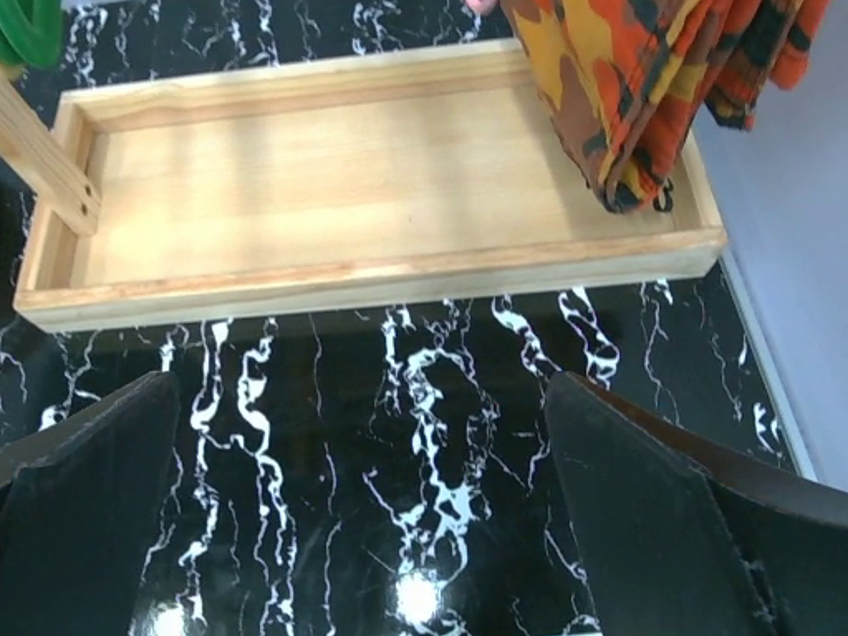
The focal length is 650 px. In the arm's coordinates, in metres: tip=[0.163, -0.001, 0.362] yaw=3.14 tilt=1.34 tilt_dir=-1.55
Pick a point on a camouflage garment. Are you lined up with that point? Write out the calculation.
Camouflage garment: at (650, 7)
Spot straight below the gripper: (425, 554)
Gap right in the image: about 0.134 m
Gap up in the image: about 0.224 m
Image right, in the arm's axes = (cos(yaw), sin(yaw)) = (cos(3.14), sin(3.14)) = (-1.000, 0.002)
Image up, in the arm's axes = (-sin(yaw), cos(yaw)) = (-0.002, -1.000)
Move = gap right * image right + gap up * image up = 0.134 * (-1.000, 0.002) + 0.224 * (-0.002, -1.000) = (-0.134, -0.224) m
Target = tip + move = (0.163, -0.001) + (-0.134, -0.224) = (0.029, -0.225) m
Length of the move = sqrt((-0.134)^2 + (-0.224)^2) = 0.261 m
Lined up (within 0.02 m)? 0.261 >= 0.02, so no
